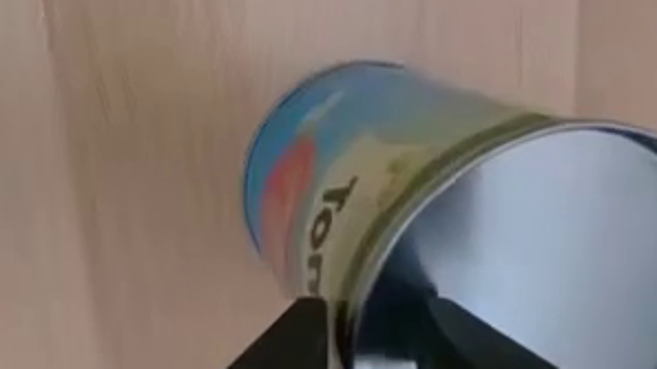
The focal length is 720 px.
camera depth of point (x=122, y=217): 18.4 cm.
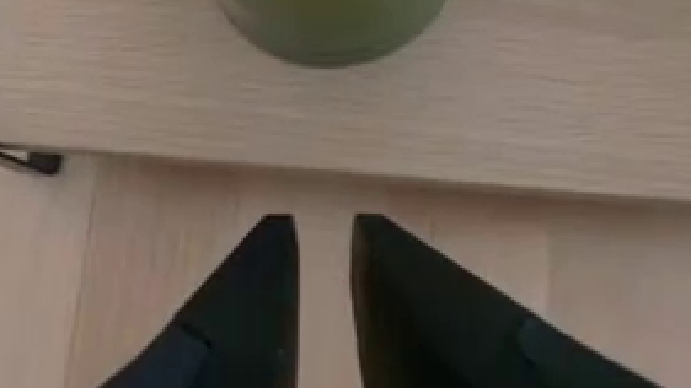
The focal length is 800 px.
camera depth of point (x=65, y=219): 25.1 cm.
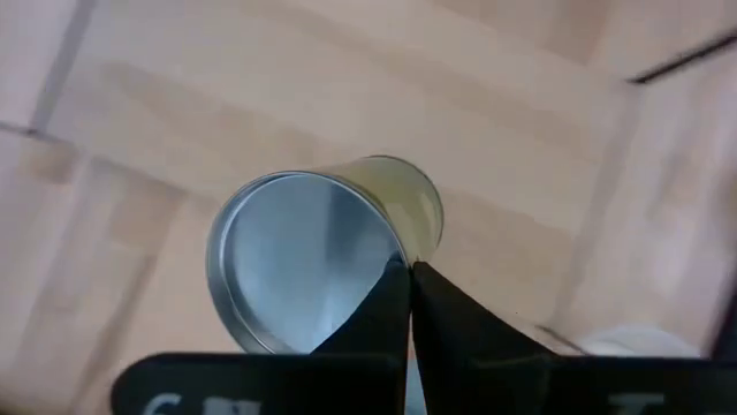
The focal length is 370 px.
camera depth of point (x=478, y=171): 31.4 cm.
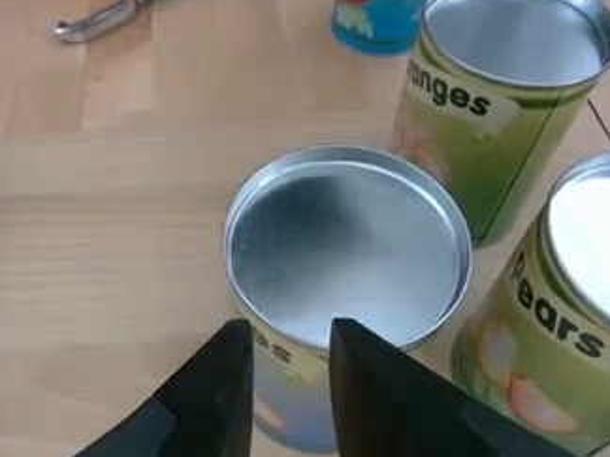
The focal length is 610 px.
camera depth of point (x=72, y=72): 40.7 cm.
